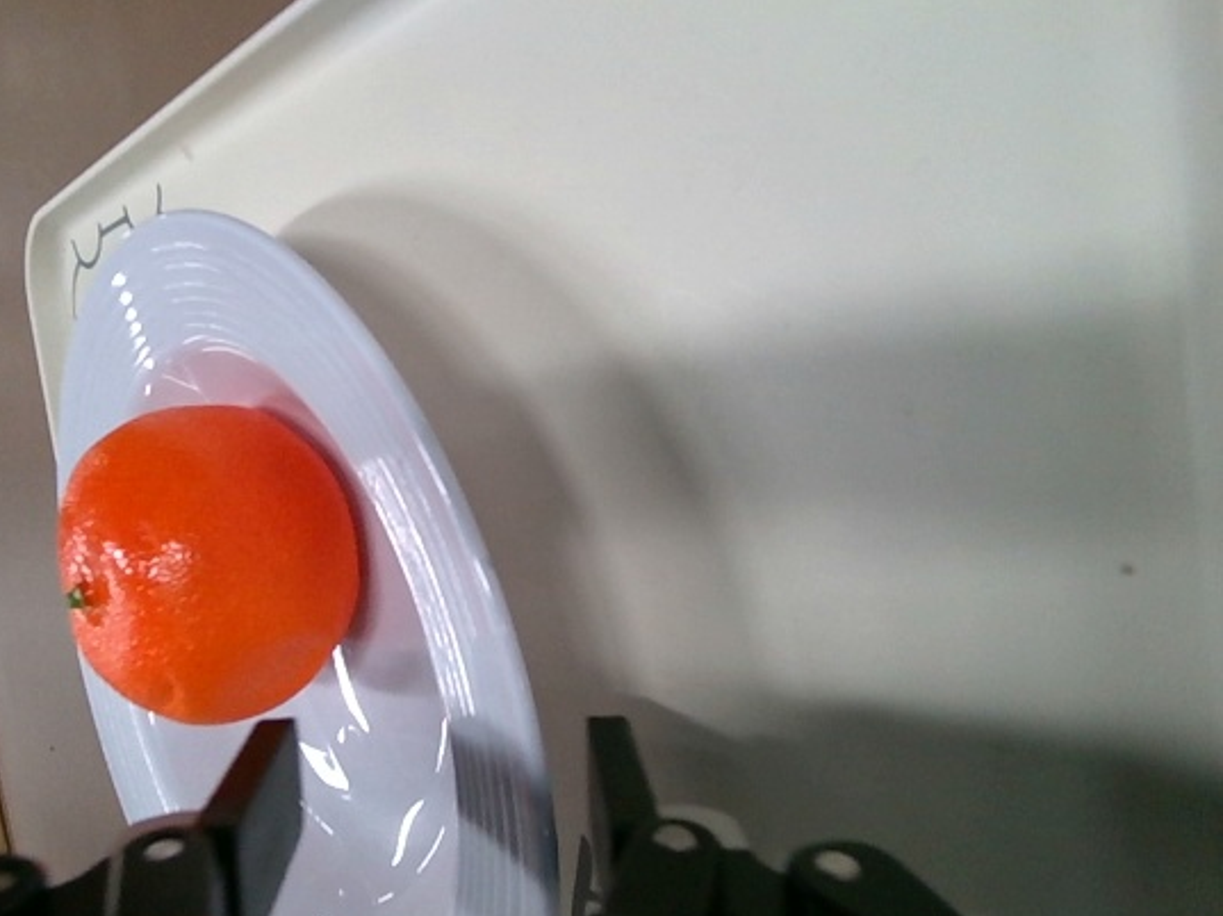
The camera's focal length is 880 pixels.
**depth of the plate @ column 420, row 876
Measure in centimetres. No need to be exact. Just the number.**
21

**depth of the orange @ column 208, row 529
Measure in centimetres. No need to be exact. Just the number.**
18

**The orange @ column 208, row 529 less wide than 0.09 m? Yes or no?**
yes

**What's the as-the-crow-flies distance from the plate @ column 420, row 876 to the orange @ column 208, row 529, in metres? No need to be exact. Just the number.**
0.10

